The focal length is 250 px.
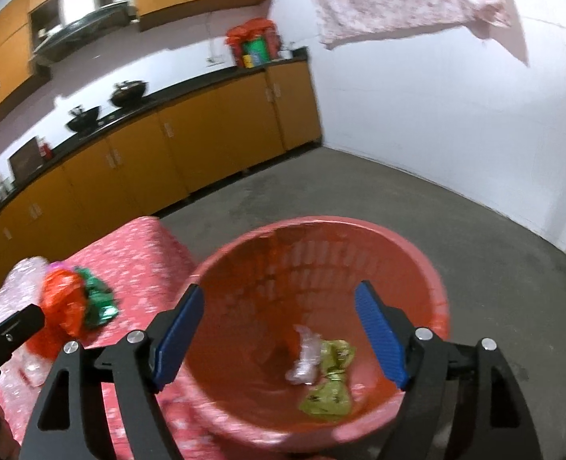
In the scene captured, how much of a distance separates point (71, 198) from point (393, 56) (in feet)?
6.984

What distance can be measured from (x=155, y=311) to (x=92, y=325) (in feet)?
0.338

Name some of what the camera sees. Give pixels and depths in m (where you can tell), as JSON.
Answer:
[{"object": "olive-green wrapper", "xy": [331, 385]}, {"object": "red slotted basket", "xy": [421, 265], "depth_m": 0.220}, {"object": "clear plastic scrap", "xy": [305, 355]}]

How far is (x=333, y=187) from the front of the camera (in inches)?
55.20

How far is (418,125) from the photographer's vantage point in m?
1.068

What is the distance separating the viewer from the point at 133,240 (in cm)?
40.2

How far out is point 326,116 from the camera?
1724 millimetres

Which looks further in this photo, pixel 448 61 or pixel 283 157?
pixel 283 157

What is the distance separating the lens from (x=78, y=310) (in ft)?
0.711

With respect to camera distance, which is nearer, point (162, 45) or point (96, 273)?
point (96, 273)

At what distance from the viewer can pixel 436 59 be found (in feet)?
2.452

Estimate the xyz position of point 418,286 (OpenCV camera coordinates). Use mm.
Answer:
(136, 58, 216)

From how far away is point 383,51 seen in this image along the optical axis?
3.187 ft

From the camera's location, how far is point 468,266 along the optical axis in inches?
28.39

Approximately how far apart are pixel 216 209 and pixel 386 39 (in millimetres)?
1428

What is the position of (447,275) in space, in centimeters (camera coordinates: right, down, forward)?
(58.6, 16.9, 72.9)

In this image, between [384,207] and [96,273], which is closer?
[96,273]

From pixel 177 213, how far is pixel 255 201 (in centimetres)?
57.9
